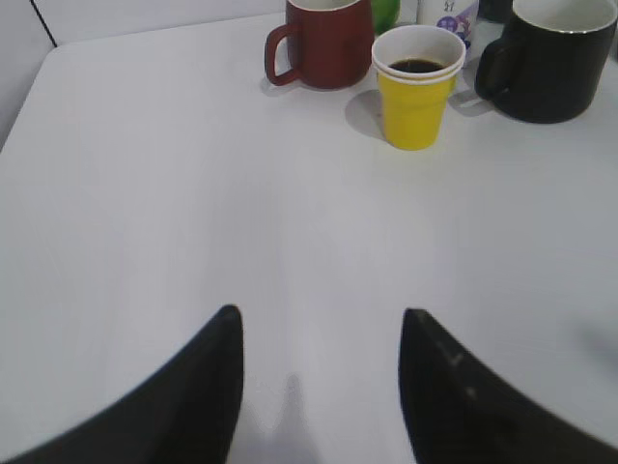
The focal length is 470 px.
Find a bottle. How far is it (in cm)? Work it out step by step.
Location: (451, 14)
Endpoints: (417, 14), (474, 26)
Size in pixels = √((474 - 417)² + (26 - 14)²) = 58 px
True size ≈ 5.5 cm
Distance from the camera = focal length · true size / size in pixels = 470 · 5.5 / 58 = 44.6 cm
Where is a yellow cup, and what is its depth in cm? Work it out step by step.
Location: (415, 99)
Endpoints: (377, 73), (447, 97)
Size in pixels = √((447 - 377)² + (97 - 73)²) = 74 px
True size ≈ 5.8 cm
Distance from the camera = focal length · true size / size in pixels = 470 · 5.8 / 74 = 36.8 cm
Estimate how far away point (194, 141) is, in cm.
45.7
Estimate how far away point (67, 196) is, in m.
0.423
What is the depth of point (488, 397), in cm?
7.9
